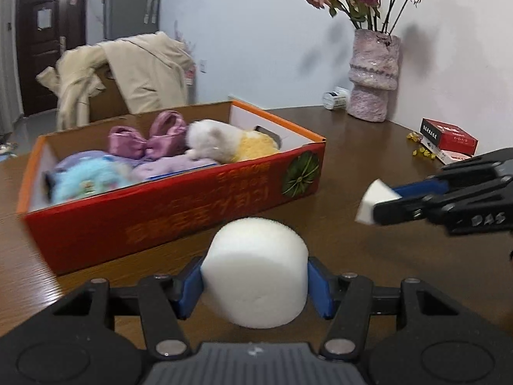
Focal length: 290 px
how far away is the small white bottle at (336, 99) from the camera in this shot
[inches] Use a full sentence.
From the viewpoint of this photo, the small white bottle at (336, 99) is 29.7 in away.
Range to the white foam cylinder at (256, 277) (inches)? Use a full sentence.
Measured from the camera, the white foam cylinder at (256, 277) is 4.9 in away.
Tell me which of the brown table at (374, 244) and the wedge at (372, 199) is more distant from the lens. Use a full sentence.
In this photo, of the brown table at (374, 244) and the wedge at (372, 199), the more distant one is the brown table.
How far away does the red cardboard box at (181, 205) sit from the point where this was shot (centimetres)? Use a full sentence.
The red cardboard box at (181, 205) is at a depth of 25.7 cm.
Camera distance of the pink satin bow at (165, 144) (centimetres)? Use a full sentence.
The camera is separated from the pink satin bow at (165, 144) by 37.7 cm.
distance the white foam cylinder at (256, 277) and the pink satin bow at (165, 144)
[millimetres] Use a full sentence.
The 3D distance between the white foam cylinder at (256, 277) and the pink satin bow at (165, 144) comes to 300 mm.
